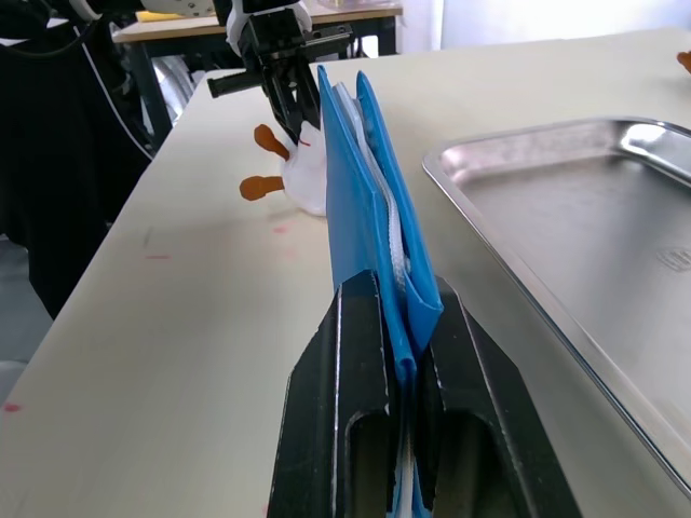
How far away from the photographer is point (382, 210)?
0.294ft

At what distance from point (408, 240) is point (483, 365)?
1.06 inches

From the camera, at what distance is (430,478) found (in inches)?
2.46

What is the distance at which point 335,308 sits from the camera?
0.075 m

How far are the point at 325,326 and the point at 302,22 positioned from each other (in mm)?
291

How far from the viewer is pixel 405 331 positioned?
0.225 feet

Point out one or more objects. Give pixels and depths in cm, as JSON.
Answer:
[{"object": "pack", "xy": [362, 185], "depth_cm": 10.2}]

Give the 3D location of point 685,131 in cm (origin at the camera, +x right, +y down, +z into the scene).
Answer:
(25.4, -9.1, 31.1)

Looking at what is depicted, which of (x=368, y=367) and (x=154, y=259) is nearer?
(x=368, y=367)

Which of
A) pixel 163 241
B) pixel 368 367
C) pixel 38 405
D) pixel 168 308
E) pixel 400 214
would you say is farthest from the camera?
pixel 163 241

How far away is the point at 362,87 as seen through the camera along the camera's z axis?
0.473ft

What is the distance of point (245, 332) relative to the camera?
0.213 m

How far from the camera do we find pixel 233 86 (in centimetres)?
31.1

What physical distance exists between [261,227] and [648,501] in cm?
24.8

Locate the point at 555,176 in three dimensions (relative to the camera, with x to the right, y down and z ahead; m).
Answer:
(0.162, -0.059, 0.323)

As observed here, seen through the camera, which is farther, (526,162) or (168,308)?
(526,162)

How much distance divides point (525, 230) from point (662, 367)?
0.358ft

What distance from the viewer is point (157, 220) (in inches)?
12.48
